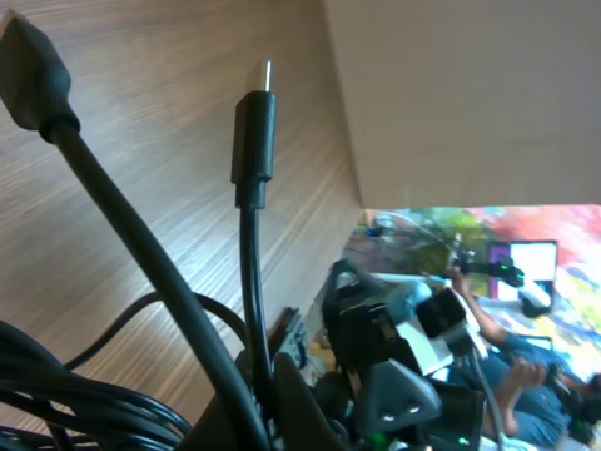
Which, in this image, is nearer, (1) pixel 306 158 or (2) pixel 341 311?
(2) pixel 341 311

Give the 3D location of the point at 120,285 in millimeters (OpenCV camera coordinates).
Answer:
(-171, 57, 374)

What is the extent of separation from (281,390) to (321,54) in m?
0.757

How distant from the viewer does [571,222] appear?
2.120m

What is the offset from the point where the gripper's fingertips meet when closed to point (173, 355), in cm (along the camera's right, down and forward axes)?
(-13.2, 10.9, 34.4)

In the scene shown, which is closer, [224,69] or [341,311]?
[341,311]

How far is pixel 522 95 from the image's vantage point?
0.721 metres

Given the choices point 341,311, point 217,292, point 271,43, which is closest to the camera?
point 341,311

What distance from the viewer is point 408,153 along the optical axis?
853mm

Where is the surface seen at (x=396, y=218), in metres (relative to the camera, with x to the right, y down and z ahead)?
(0.615, -0.045, 2.699)

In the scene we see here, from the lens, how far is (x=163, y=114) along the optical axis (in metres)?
0.416

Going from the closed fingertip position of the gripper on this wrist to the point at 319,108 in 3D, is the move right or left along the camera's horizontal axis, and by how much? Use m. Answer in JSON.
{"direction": "right", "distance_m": 0.042}

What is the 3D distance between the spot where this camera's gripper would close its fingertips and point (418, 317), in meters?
0.316

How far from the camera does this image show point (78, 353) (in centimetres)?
33.6

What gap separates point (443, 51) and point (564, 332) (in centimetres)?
227.4

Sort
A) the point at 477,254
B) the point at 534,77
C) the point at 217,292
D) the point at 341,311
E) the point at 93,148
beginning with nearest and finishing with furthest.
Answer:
the point at 93,148, the point at 341,311, the point at 217,292, the point at 534,77, the point at 477,254

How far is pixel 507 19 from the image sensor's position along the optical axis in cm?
67.1

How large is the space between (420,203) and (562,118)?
0.968 feet

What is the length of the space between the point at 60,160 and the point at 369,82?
629mm

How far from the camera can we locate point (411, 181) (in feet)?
2.901

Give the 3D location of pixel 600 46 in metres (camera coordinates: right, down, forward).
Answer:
(0.454, -0.271, 0.650)

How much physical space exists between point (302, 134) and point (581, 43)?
449 mm

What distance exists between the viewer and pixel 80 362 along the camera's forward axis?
338 millimetres

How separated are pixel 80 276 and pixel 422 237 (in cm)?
246.4

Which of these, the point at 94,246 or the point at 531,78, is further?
the point at 531,78

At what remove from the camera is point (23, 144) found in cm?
29.2

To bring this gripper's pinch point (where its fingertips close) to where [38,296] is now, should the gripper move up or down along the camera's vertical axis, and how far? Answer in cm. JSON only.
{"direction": "down", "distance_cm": 2.2}
